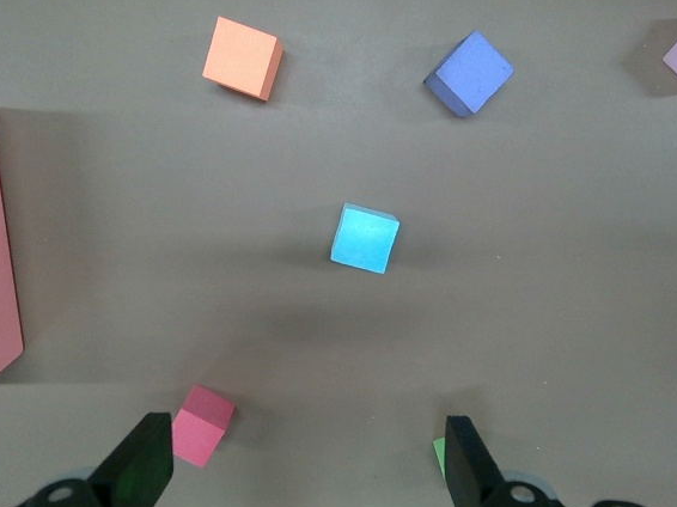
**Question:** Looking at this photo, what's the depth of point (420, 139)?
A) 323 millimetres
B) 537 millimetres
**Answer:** B

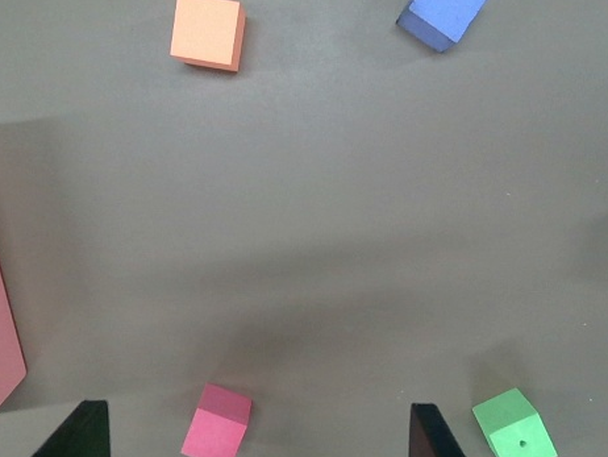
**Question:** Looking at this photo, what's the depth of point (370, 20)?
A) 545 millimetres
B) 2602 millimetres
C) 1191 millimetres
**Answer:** A

